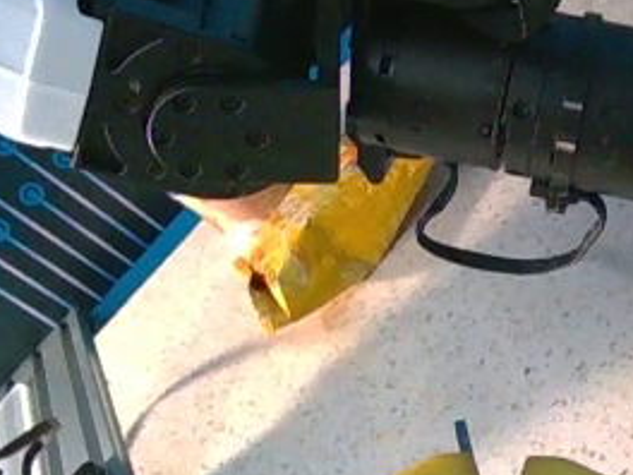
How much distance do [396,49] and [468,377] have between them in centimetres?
18.5

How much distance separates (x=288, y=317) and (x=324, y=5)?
0.256 m

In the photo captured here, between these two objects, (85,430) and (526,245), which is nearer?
(526,245)

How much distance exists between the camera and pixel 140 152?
0.285m

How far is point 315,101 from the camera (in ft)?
0.891

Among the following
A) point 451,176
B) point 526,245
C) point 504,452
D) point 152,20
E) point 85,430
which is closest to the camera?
point 152,20

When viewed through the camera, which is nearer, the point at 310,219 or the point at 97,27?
the point at 97,27

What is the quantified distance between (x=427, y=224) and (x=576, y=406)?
13.2cm

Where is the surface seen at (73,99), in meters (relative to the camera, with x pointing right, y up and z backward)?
(-0.067, 0.039, -0.279)

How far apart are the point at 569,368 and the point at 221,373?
25.3 cm

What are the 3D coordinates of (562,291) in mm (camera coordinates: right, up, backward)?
(107, -24, -401)

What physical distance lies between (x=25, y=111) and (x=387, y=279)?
26.0 cm

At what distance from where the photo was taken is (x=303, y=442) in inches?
18.71

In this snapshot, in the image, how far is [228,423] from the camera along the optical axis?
0.534 m

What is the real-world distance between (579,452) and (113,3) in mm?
225

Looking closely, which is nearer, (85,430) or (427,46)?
(427,46)

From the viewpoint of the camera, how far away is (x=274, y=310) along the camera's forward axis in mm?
503

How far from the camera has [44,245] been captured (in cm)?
77.6

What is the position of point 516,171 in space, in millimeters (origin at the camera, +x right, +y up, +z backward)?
(62, 20, -288)

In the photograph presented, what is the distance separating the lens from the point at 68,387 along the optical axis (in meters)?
0.710

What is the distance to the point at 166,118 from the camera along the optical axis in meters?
0.276

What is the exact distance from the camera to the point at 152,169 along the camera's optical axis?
0.289 m

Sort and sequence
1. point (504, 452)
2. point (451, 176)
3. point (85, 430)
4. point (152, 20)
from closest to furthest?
point (152, 20) < point (504, 452) < point (451, 176) < point (85, 430)
